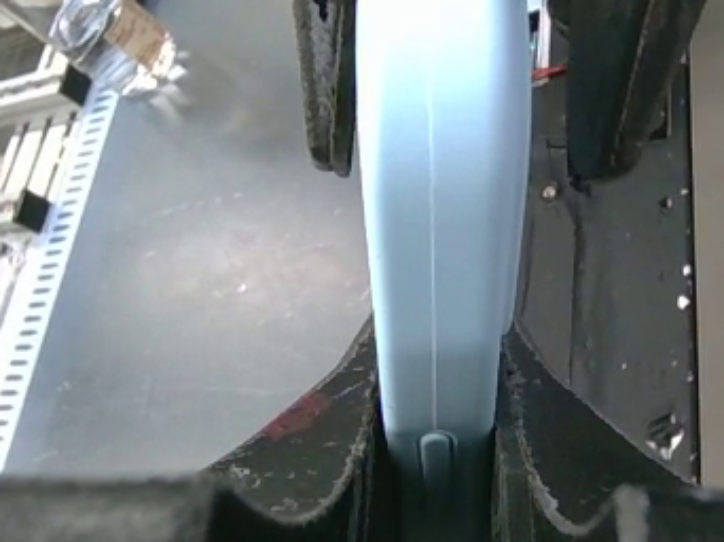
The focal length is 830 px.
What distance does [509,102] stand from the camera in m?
0.062

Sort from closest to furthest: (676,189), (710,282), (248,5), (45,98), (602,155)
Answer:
(602,155) < (710,282) < (676,189) < (248,5) < (45,98)

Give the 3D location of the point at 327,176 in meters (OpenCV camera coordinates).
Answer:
(-0.022, -0.063, 0.556)

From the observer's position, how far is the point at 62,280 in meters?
0.662

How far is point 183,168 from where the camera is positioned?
639 mm

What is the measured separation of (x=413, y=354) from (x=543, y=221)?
1.276 feet

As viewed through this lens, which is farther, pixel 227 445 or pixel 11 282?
pixel 11 282

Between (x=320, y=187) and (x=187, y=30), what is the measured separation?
9.45 inches

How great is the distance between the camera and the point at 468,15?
0.206ft

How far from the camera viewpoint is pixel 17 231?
2.267 ft

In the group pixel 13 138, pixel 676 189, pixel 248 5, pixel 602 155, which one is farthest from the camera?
pixel 13 138

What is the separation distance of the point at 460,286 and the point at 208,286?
0.516 meters

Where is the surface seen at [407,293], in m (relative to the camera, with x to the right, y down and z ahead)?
(0.004, 0.002, 0.073)

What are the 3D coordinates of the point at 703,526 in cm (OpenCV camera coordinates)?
(1.4, 1.0, 3.3)

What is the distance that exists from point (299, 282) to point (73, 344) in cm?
19.4

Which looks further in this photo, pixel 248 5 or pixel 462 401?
pixel 248 5

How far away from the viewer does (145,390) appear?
57.3 cm

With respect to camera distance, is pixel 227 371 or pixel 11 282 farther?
pixel 11 282

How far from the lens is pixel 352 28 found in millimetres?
87

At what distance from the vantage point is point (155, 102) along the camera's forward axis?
0.689 metres

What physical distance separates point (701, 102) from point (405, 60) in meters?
0.421

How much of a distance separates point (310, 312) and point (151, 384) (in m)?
0.125

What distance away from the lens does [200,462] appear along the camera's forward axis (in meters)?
0.525
